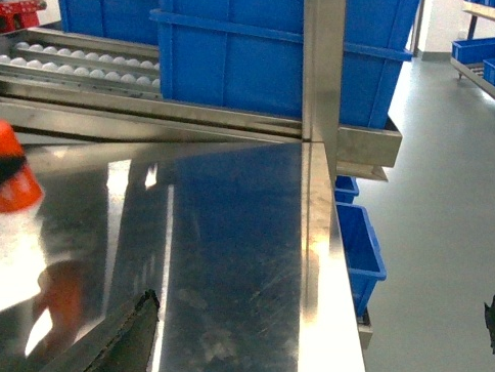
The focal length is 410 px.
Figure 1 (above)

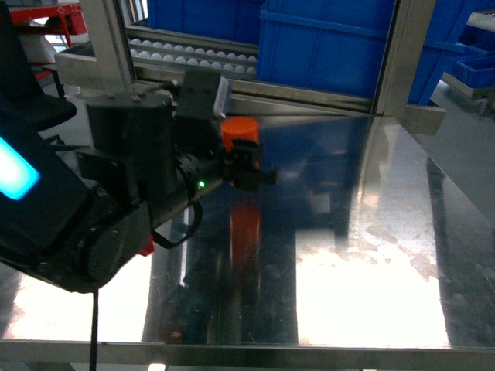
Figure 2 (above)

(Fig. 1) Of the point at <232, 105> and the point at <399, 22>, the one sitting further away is the point at <232, 105>.
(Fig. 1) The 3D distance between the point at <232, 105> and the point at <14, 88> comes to 40.4 cm.
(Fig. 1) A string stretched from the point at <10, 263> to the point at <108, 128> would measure 37.4 cm.
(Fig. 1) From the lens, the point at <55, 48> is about 117.5 cm away.
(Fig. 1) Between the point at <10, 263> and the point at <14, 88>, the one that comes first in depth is the point at <10, 263>.
